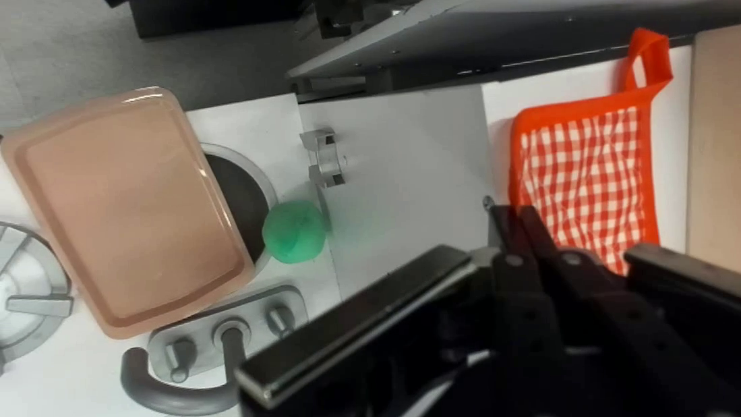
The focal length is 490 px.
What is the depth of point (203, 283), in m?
0.51
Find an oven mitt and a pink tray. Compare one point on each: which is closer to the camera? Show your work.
Oven mitt: at (586, 176), depth ≈ 20.1 cm
Pink tray: at (128, 209), depth ≈ 47.3 cm
Compare the depths: 20.1 < 47.3
Closer: oven mitt
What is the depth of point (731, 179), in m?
0.22
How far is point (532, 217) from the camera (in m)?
0.15
